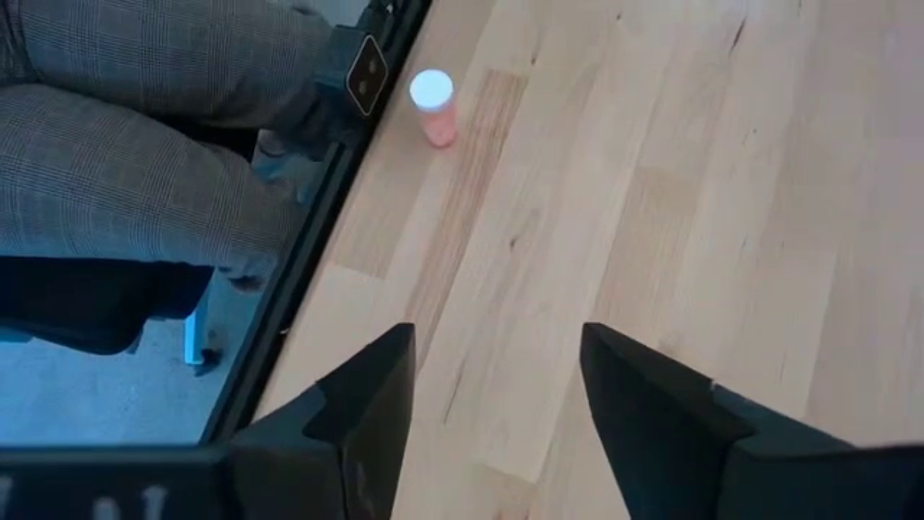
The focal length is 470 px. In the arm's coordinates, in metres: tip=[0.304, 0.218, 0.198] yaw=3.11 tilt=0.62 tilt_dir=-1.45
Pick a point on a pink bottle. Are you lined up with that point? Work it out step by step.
Pink bottle: pixel (430, 85)
Going straight down, the gripper lands at: (514, 365)
Error right in the picture ~ -0.047 m
Error up in the picture ~ 0.167 m
Picture right, in the arm's axes = (cos(yaw), sin(yaw)) = (cos(3.11), sin(3.11)) = (-1.000, 0.032)
Picture up, in the arm's axes = (-sin(yaw), cos(yaw)) = (-0.032, -1.000)
Move = error right * picture right + error up * picture up = -0.047 * (-1.000, 0.032) + 0.167 * (-0.032, -1.000) = (0.042, -0.169) m
Target = tip + move = (0.304, 0.218) + (0.042, -0.169) = (0.346, 0.049) m
Length of the move = sqrt(0.042**2 + (-0.169)**2) = 0.174 m
Lined up (within 0.02 m)? 0.174 >= 0.02, so no
